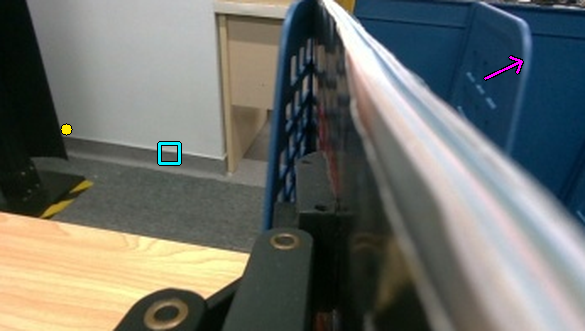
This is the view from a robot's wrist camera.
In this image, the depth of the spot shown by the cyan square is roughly 1.59 m.
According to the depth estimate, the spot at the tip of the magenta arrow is 0.12 m from the camera.
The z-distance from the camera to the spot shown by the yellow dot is 1.64 m.
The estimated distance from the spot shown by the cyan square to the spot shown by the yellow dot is 0.49 m.
